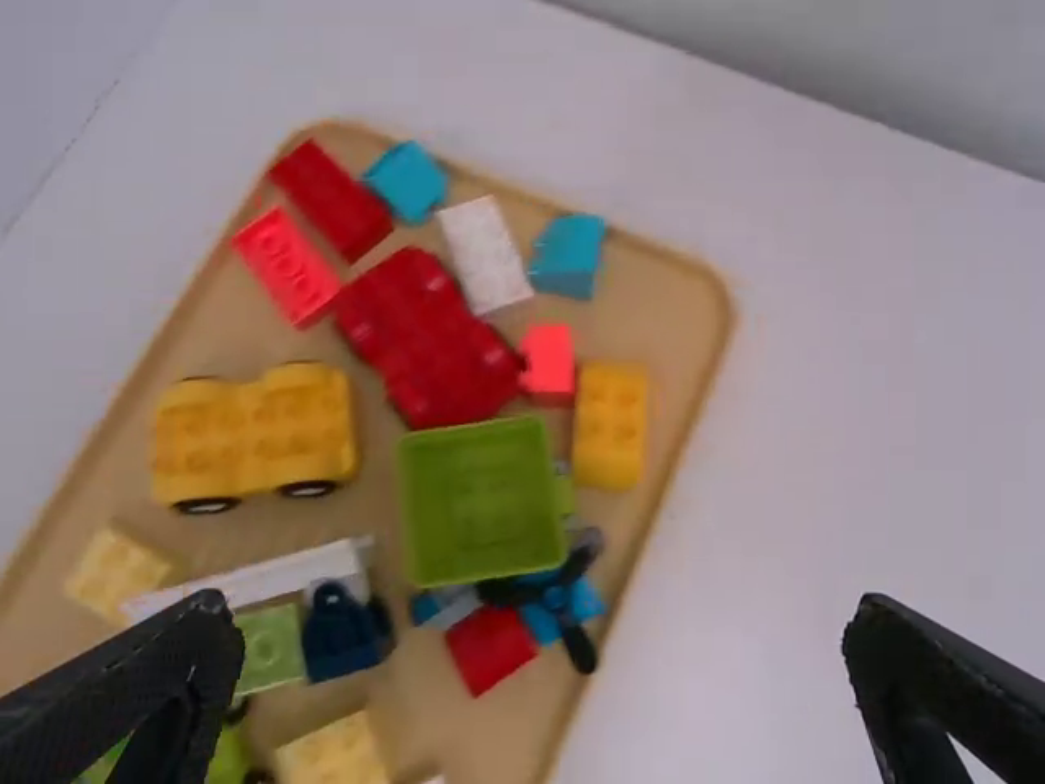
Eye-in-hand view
[request] If I exchange the positions of the red block at pixel column 273, row 245 and the yellow-orange block at pixel column 611, row 415, which way does the yellow-orange block at pixel column 611, row 415 travel in this photo, left or right?
[reply] left
[request] If the red block at pixel column 273, row 245 is towed to the right on screen, is it being pulled toward the yellow-orange block at pixel column 611, row 415?
[reply] yes
[request] Reading the photo as a north-up map, which of the white block at pixel column 487, row 262 or the yellow-orange block at pixel column 611, row 415 would you reach first when walking in from its northern edge?
[reply] the white block
